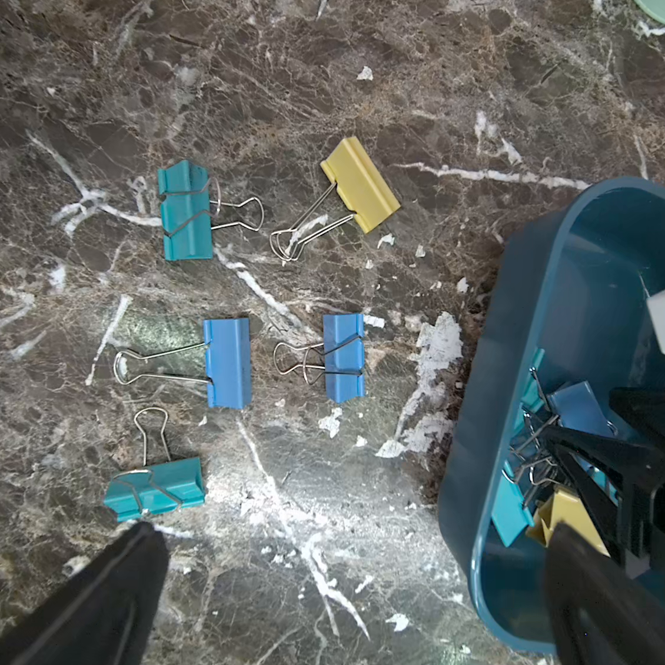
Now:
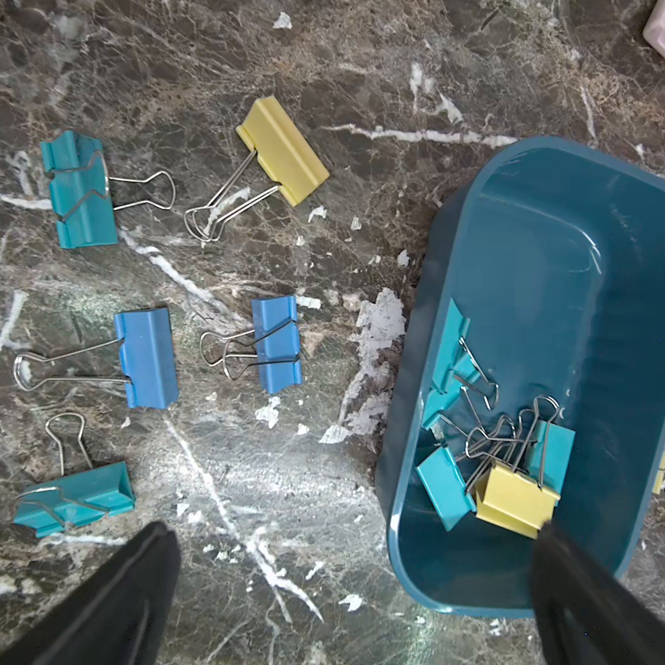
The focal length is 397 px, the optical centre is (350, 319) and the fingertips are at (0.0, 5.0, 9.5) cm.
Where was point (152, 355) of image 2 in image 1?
[233, 360]
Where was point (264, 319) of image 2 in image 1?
[336, 333]
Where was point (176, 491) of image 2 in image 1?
[242, 490]
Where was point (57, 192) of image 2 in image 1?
[166, 212]
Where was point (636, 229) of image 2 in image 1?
out of view
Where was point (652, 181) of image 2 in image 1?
out of view
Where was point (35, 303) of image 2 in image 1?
[137, 307]
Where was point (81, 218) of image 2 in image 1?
[188, 235]
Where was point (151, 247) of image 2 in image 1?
[239, 263]
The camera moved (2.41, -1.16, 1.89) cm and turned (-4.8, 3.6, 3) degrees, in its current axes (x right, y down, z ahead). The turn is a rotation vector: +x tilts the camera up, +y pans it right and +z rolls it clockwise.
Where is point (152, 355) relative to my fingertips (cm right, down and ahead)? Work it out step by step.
In image 1: (233, 360)
Lens distortion: small
Corrected for the turn = (233, 360) rotated by (4.8, -3.6, -3) degrees = (208, 334)
Shift in x = 208 - 152 = 56 px
Pixels from centre = 208 - 350 = -142 px
Depth = (focal length * move right - pixels from centre * move ahead) / shift = (397 * 2.41 - (-142) * 1.89) / 56 = (956.77 - (-268.38)) / 56 = 1225.15 / 56 = 21.9 cm
Right of the camera ~ -10.9 cm
Down from the camera ~ 1.8 cm
Offset = (right, down, depth) - fingertips = (-10.9, 1.8, 21.9) - (0.0, 5.0, 9.5) = (-10.9, -3.2, 12.4) cm
Would the fingertips close on that exact spot? no
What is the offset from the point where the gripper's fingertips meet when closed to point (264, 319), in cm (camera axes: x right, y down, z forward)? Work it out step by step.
In image 1: (336, 333)
Lens distortion: small
Corrected for the turn = (336, 333) rotated by (4.8, -3.6, -3) degrees = (311, 301)
Shift in x = 311 - 264 = 47 px
Pixels from centre = 311 - 350 = -39 px
Depth = (focal length * move right - pixels from centre * move ahead) / shift = (397 * 2.41 - (-39) * 1.89) / 47 = (956.77 - (-73.71)) / 47 = 1030.48 / 47 = 21.9 cm
Right of the camera = (x - centre x) * depth / focal length = (264 - 350) * 21.9 / 397 = -4.7 cm
Down from the camera = (y - centre y) * depth / focal length = (319 - 319) * 21.9 / 397 = 0.0 cm
Offset = (right, down, depth) - fingertips = (-4.7, 0.0, 21.9) - (0.0, 5.0, 9.5) = (-4.7, -5.0, 12.4) cm
Would the fingertips close on that exact spot? no
